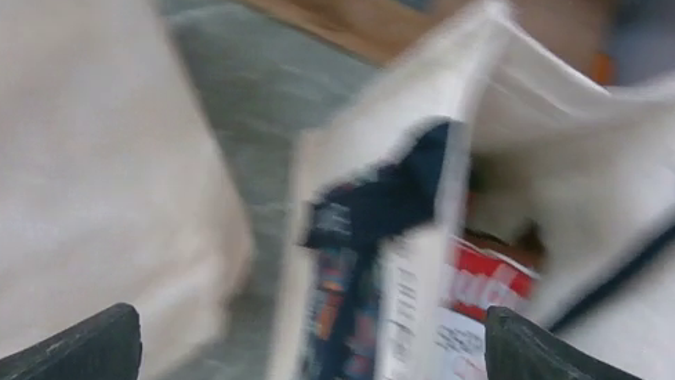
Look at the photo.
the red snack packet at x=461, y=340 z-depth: 39.2 centimetres
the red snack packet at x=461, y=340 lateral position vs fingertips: right 9.0 centimetres
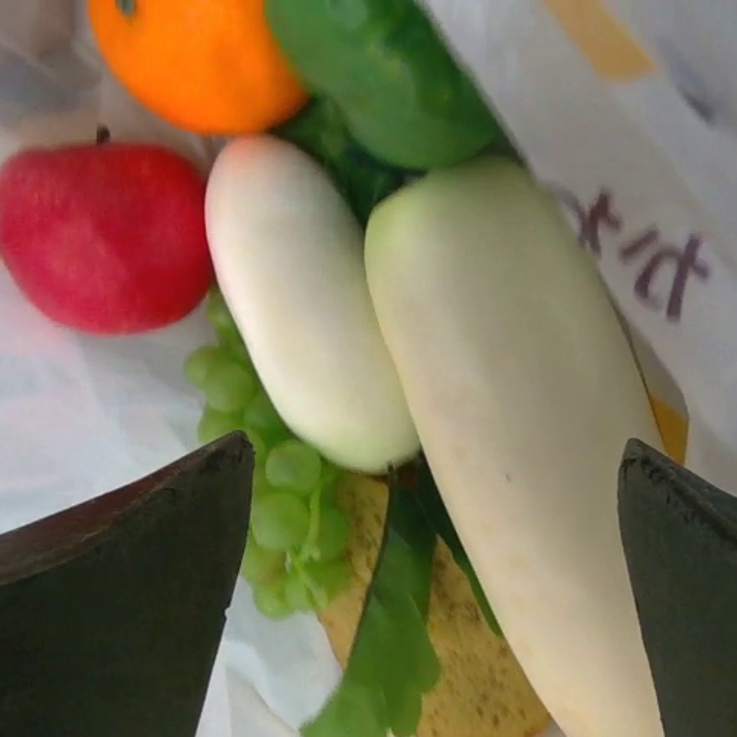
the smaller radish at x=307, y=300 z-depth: 21.7 centimetres
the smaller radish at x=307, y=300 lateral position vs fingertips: left 4.6 centimetres
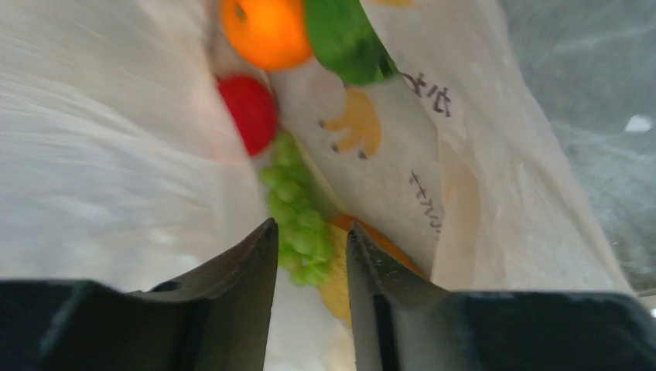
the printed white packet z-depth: 27.2 centimetres
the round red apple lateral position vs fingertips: left 6.1 centimetres
